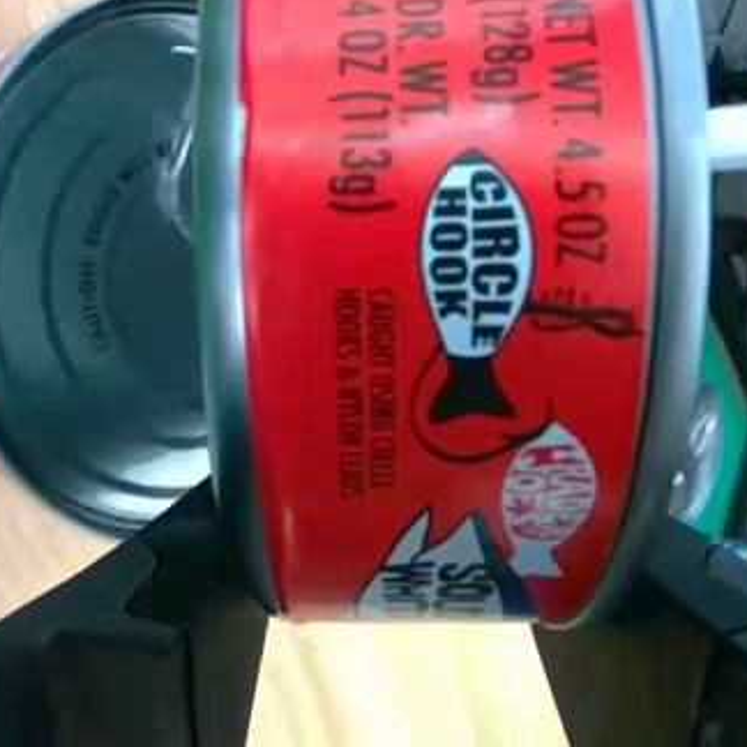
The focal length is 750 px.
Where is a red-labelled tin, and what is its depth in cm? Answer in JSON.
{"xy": [450, 208], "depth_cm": 5.8}
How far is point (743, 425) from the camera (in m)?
0.556
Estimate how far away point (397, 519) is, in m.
0.065
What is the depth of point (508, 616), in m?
0.073
